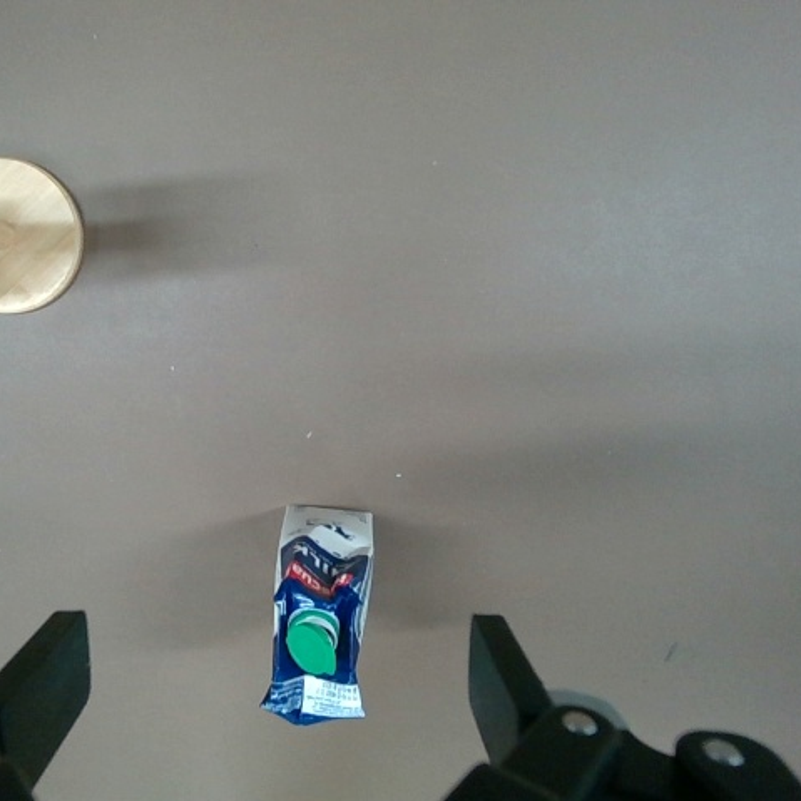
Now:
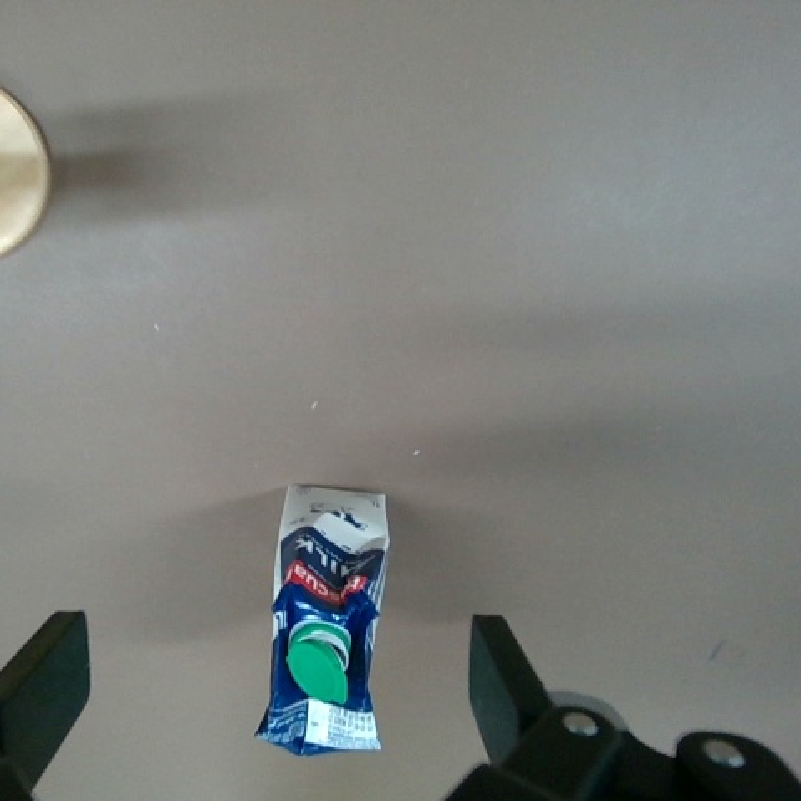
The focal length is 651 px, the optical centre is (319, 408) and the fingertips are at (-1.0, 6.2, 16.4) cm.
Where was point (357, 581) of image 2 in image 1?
[344, 577]
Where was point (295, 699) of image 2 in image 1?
[293, 675]
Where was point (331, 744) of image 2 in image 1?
[324, 714]
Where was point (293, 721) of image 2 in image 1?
[291, 694]
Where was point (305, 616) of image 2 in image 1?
[301, 604]
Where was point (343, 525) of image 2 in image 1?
[334, 536]
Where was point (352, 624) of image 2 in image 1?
[340, 612]
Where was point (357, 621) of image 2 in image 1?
[344, 609]
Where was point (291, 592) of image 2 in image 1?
[289, 586]
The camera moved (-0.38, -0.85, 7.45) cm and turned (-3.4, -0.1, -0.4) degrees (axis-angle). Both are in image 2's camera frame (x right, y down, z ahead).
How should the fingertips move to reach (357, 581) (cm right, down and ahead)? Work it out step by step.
Match in image 1: (344, 577)
Lens distortion: small
Without the rotation = (344, 577) rotated by (3.4, 0.1, 0.4) degrees = (344, 537)
Disparity in y = 537 - 581 = -44 px
Pixels from centre = 537 - 408 = 129 px
Depth = (focal length * move down - pixels from centre * move ahead) / disparity = (651 * (-0.85) - 129 * 7.45) / (-44) = (-553.35 - 961.05) / (-44) = -1514.4 / (-44) = 34.4 cm
Right of the camera = (x - centre x) * depth / focal length = (357 - 319) * 34.4 / 651 = 2.0 cm
Down from the camera = (y - centre y) * depth / focal length = (581 - 408) * 34.4 / 651 = 9.1 cm
Offset = (right, down, depth) - fingertips = (2.0, 9.1, 34.4) - (-1.0, 6.2, 16.4) = (3.0, 2.9, 18.0) cm
Is that point where the fingertips would close? no
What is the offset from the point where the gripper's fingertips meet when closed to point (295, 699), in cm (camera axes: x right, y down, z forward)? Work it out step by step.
Match in image 1: (293, 675)
Lens distortion: small
Without the rotation = (293, 675) rotated by (3.4, 0.1, 0.4) degrees = (293, 631)
Disparity in y = 631 - 699 = -68 px
Pixels from centre = 631 - 408 = 223 px
Depth = (focal length * move down - pixels from centre * move ahead) / disparity = (651 * (-0.85) - 223 * 7.45) / (-68) = (-553.35 - 1661.35) / (-68) = -2214.7 / (-68) = 32.6 cm
Right of the camera = (x - centre x) * depth / focal length = (295 - 319) * 32.6 / 651 = -1.2 cm
Down from the camera = (y - centre y) * depth / focal length = (699 - 408) * 32.6 / 651 = 14.6 cm
Offset = (right, down, depth) - fingertips = (-1.2, 14.6, 32.6) - (-1.0, 6.2, 16.4) = (-0.2, 8.4, 16.2) cm
Is that point where the fingertips would close? no
